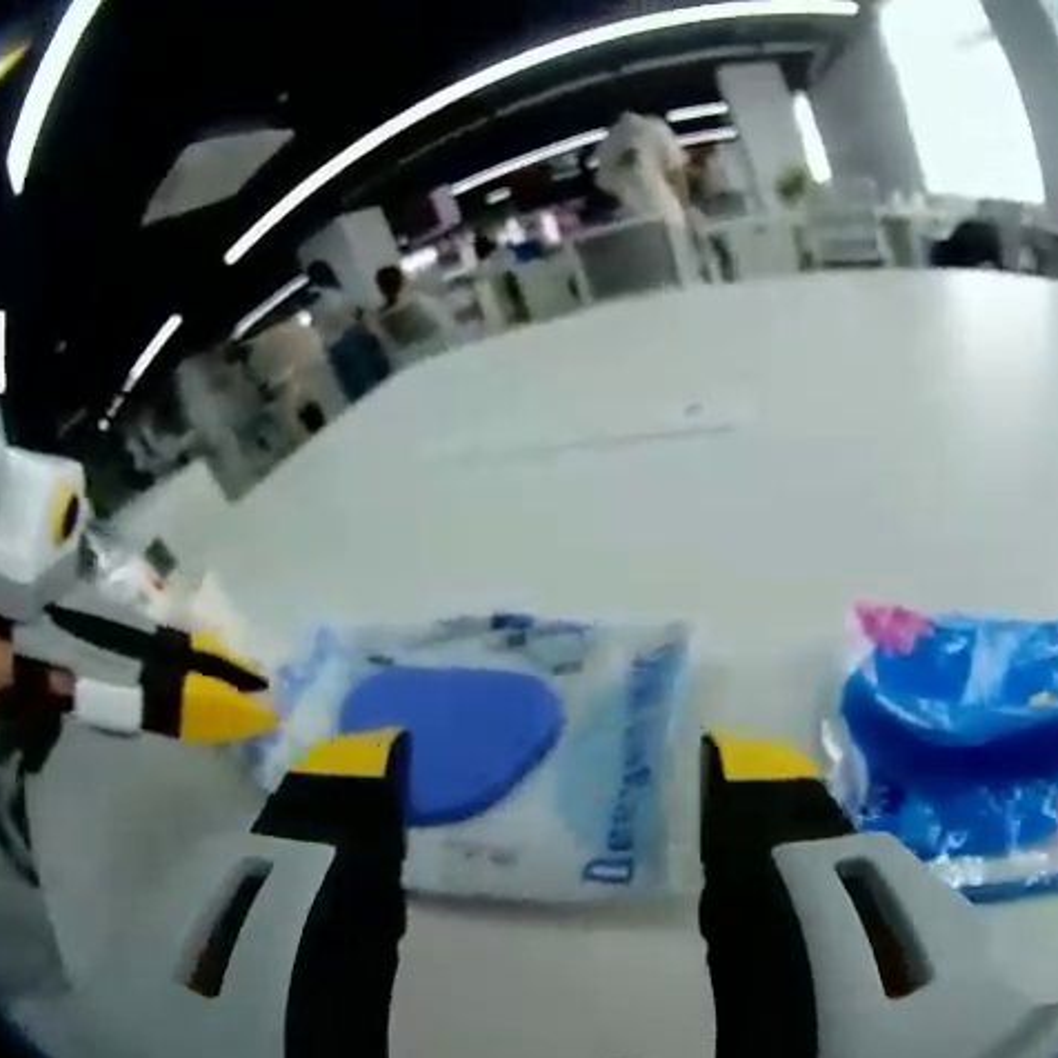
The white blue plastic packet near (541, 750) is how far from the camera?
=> 15.4 centimeters
